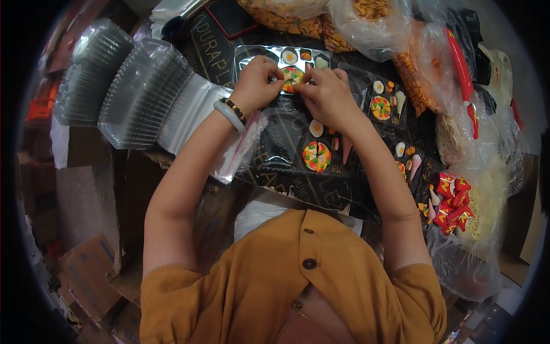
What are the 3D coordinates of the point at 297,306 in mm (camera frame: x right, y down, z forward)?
(18, 169, 174)

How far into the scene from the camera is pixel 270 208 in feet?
1.49

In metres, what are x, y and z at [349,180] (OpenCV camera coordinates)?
(0.141, 0.018, 0.360)

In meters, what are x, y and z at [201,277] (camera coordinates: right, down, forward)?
(-0.103, 0.132, 0.174)

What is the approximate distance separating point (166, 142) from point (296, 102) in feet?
0.94

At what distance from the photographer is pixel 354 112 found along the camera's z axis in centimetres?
25.4

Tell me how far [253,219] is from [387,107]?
0.44 metres

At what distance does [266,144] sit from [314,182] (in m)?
0.12

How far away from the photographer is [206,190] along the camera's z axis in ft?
1.00

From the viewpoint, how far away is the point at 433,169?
384 millimetres

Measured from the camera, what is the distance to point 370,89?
13.38 inches

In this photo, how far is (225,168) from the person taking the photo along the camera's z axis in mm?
329

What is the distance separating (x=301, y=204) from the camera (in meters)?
0.44

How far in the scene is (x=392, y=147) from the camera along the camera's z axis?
1.164 ft

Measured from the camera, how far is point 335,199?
0.36m
